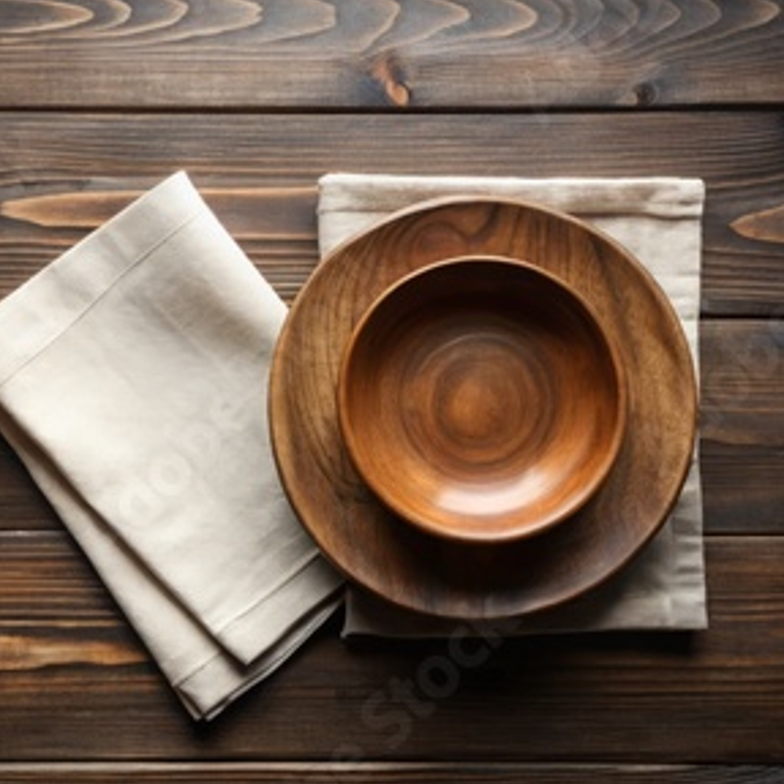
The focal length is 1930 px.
Input: Quick one: depth of the wooden charger plate near column 483, row 564? No need to be exact.
Output: 1094 mm.
Input: Quick one: depth of the surface at column 613, row 102? No need to be exact.
Output: 1199 mm.
Input: Quick one: depth of the beige linen napkin near column 159, row 436? No need to be exact.
Output: 1159 mm.
Input: Quick one: depth of the surface at column 377, row 355? No need to be exact.
Output: 1107 mm.
Input: Quick one: depth of the surface at column 602, row 118? No need to be exact.
Output: 1197 mm.
